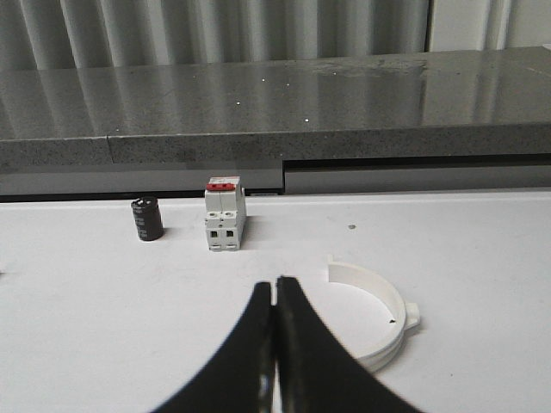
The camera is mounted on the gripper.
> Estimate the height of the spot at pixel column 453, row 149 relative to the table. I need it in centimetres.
6.6
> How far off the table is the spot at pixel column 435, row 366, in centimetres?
0.0
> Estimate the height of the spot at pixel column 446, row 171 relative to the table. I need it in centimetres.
2.8
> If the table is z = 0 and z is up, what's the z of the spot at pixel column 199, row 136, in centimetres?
9.4
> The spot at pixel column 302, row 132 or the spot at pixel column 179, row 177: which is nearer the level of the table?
spot at pixel column 179, row 177
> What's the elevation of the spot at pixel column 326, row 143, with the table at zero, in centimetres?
8.0
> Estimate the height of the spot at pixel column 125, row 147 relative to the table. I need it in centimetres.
8.3
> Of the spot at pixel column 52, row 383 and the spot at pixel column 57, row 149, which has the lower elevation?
spot at pixel column 52, row 383
